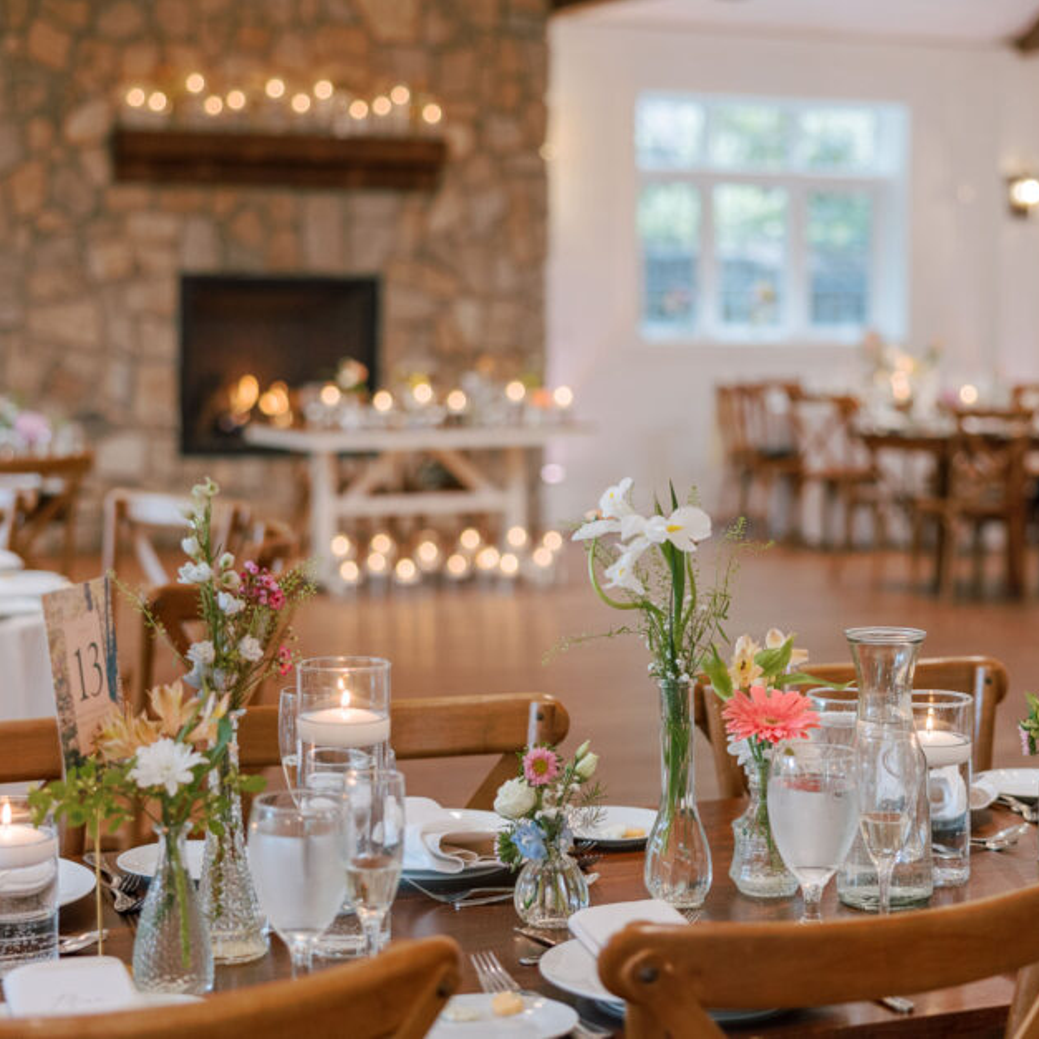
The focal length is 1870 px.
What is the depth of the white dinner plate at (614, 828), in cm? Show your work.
Edge pixels: (571, 827), (650, 834)
Physical size ≈ 9.5 cm
Size in pixels = sqrt((650 - 571)^2 + (834 - 827)^2) = 79 px
Depth = focal length * physical size / size in pixels = 1870 * 9.5 / 79 = 224.9 cm
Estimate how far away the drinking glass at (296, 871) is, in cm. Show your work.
Edge pixels: (294, 789), (294, 977)
Physical size ≈ 16.1 cm
Size in pixels = 977 - 789 = 188 px
Depth = focal length * physical size / size in pixels = 1870 * 16.1 / 188 = 160.1 cm
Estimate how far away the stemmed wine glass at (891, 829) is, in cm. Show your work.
Edge pixels: (886, 721), (886, 912)
Physical size ≈ 19.3 cm
Size in pixels = 912 - 721 = 191 px
Depth = focal length * physical size / size in pixels = 1870 * 19.3 / 191 = 189.0 cm
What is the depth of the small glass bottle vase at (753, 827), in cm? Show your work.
Edge pixels: (745, 764), (786, 898)
Physical size ≈ 14.9 cm
Size in pixels = sqrt((786 - 745)^2 + (898 - 764)^2) = 140 px
Depth = focal length * physical size / size in pixels = 1870 * 14.9 / 140 = 199.0 cm
